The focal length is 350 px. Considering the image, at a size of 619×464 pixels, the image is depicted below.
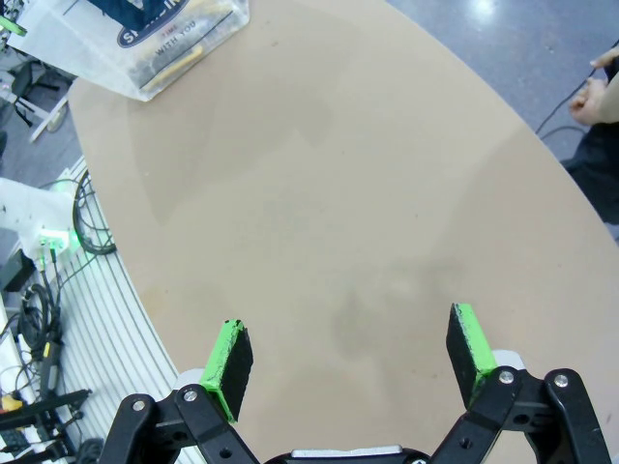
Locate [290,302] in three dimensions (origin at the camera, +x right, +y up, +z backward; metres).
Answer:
(-0.030, -0.079, -0.428)

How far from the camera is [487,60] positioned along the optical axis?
1.325 m

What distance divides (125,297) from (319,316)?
33.1 centimetres

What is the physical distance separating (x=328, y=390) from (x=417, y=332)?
4.98 inches

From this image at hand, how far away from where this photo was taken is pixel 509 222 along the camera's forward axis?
0.402 metres

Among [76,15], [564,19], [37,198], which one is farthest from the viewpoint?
[564,19]

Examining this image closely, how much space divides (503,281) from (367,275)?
172 millimetres

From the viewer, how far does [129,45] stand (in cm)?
45.1

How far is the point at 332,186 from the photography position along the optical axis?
456 mm

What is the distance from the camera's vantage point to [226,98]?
525 millimetres

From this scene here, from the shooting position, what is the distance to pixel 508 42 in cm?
133.4

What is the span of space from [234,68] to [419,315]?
48.2cm

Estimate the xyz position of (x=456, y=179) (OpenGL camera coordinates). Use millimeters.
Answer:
(185, 77, -429)

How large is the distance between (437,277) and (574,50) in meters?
1.783

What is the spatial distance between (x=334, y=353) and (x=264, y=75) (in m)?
0.429

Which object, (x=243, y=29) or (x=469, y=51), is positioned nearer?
(x=243, y=29)

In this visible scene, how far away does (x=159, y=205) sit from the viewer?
1.632 ft

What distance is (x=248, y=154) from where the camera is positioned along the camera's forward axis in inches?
19.28

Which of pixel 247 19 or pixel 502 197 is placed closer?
pixel 502 197

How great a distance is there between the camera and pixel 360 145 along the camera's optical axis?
0.463 metres

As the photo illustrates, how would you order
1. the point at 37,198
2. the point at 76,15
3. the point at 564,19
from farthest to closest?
1. the point at 564,19
2. the point at 37,198
3. the point at 76,15

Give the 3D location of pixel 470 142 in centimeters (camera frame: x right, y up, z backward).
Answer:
(21.3, 13.1, -43.7)

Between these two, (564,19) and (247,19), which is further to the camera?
(564,19)
